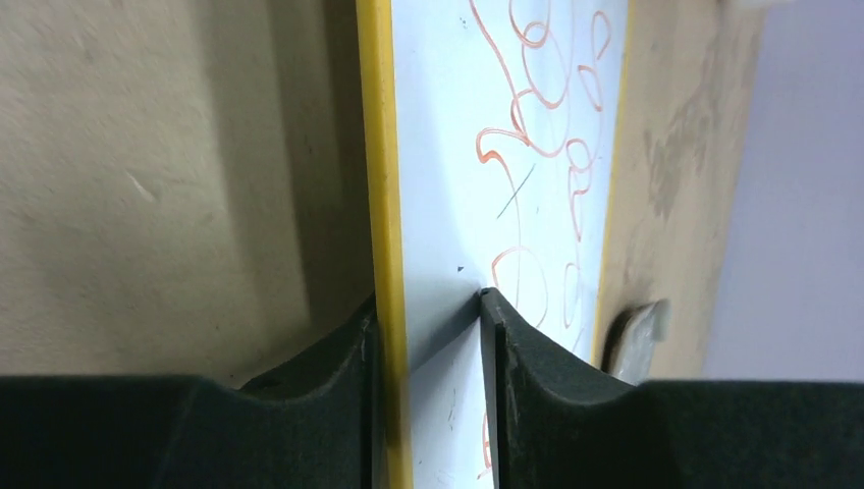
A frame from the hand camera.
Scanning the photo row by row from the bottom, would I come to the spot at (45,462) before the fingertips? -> Yep.
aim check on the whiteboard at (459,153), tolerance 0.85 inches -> Nope.
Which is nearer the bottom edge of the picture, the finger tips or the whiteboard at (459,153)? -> The finger tips.
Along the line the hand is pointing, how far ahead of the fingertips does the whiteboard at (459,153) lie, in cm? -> 3.4
